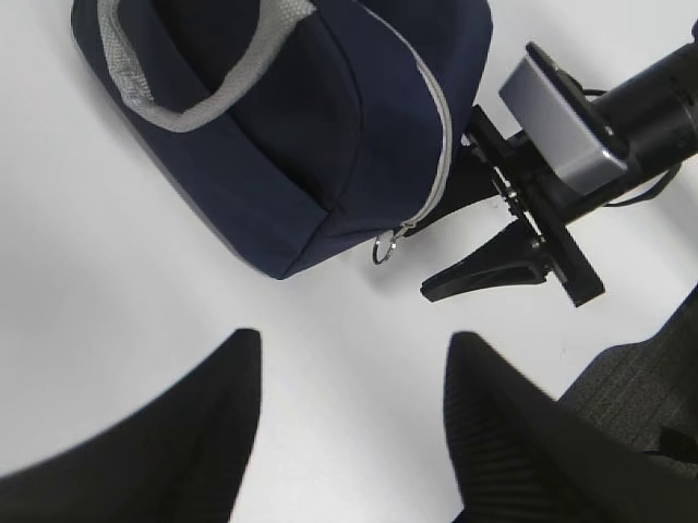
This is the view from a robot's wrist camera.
Wrist camera view: which way, up or down, to aim the gripper at the bag seen at (x=295, y=131)?
Up.
Tell me the sideways offset of the bag seen at (x=295, y=131) relative to the end effector. [m]
Left by 0.030 metres.
After going 0.08 metres forward, am I still short of the bag seen at (x=295, y=131)? True or false?
True.
